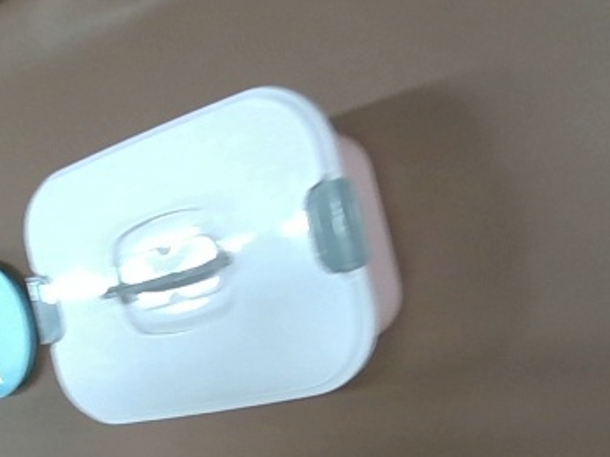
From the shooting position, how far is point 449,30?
60.3 cm

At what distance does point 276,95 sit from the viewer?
515 millimetres

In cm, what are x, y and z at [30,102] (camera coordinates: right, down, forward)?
(-33.2, -15.1, 84.1)

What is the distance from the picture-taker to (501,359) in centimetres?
59.0

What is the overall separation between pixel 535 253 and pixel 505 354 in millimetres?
91

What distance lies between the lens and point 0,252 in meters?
0.884

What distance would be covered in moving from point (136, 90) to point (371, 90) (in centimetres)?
27.8

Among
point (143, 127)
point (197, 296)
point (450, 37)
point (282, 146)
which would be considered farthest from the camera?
point (143, 127)

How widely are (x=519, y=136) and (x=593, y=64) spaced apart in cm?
7.7

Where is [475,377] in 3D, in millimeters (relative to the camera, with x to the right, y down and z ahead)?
(153, 134, 602)

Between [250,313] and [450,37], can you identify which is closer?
[250,313]

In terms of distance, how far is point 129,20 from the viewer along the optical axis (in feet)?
2.508

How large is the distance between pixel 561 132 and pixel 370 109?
171mm

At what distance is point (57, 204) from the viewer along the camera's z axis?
2.035 feet

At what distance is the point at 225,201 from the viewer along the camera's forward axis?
0.535 meters

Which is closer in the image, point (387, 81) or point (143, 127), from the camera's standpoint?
point (387, 81)

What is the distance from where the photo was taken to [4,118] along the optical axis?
0.864m

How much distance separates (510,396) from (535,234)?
144mm

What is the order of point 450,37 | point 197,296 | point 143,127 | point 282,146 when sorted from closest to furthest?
point 282,146 → point 197,296 → point 450,37 → point 143,127

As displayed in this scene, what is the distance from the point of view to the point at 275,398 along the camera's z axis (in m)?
0.522

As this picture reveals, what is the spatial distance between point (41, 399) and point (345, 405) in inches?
17.15

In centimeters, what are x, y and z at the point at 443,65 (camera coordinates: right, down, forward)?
(12.0, -14.0, 60.5)

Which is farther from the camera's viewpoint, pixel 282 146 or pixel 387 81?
pixel 387 81
